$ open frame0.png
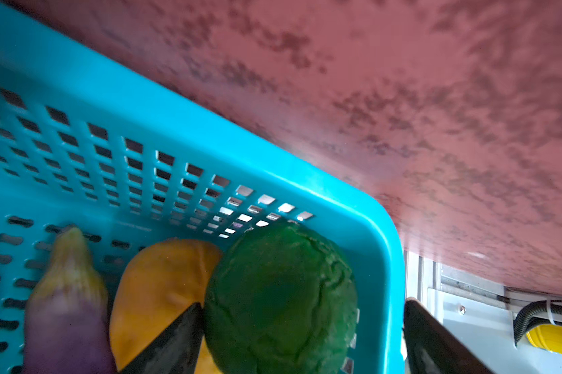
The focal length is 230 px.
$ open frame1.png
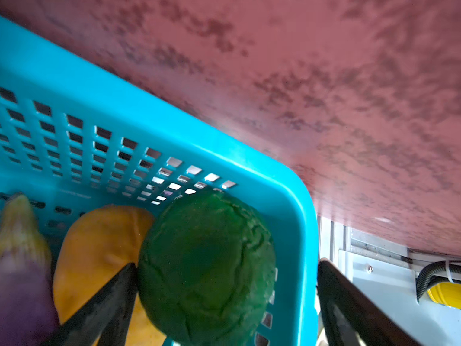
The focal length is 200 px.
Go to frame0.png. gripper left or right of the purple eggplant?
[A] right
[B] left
[A]
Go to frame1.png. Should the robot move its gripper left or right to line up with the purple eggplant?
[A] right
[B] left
[B]
